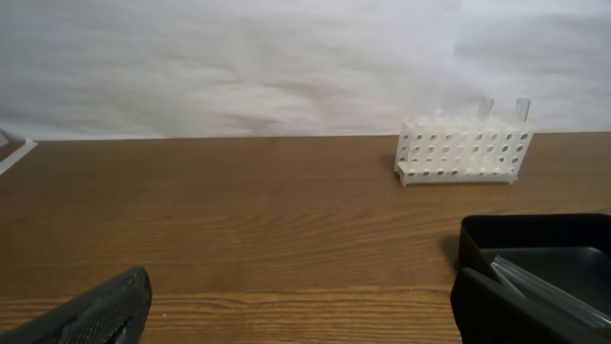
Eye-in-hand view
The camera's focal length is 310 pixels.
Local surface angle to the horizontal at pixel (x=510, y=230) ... 83 deg
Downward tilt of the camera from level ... 30 deg
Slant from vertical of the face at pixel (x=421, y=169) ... 6 deg
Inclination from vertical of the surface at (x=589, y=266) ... 88 deg
